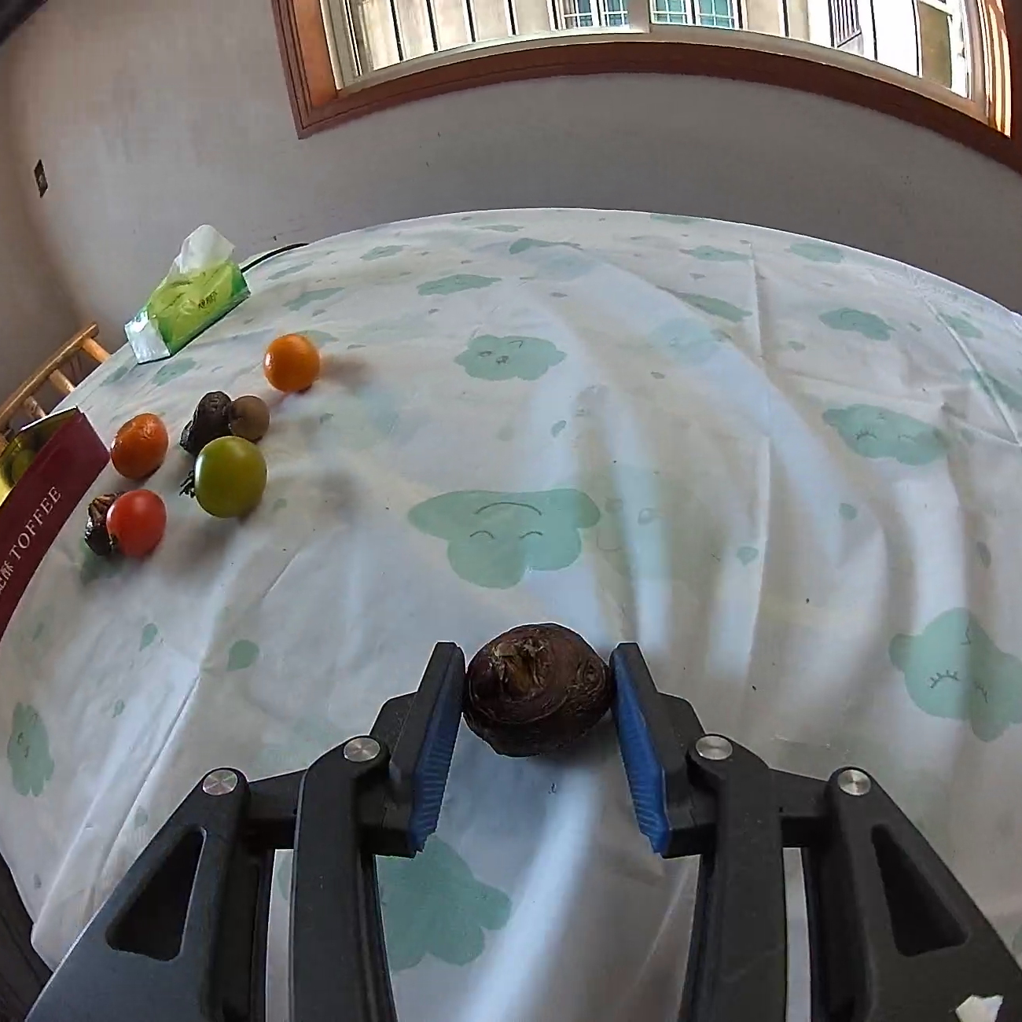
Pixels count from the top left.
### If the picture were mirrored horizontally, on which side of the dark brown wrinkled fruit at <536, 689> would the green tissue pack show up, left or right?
right

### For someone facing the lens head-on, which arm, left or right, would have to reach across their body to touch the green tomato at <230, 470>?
left

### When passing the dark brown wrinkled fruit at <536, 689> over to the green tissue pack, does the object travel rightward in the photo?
no

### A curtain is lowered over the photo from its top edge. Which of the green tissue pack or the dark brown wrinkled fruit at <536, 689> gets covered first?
the green tissue pack

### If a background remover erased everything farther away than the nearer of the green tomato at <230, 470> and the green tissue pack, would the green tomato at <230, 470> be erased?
no

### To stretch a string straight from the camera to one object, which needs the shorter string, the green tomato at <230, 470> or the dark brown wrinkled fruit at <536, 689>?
the dark brown wrinkled fruit

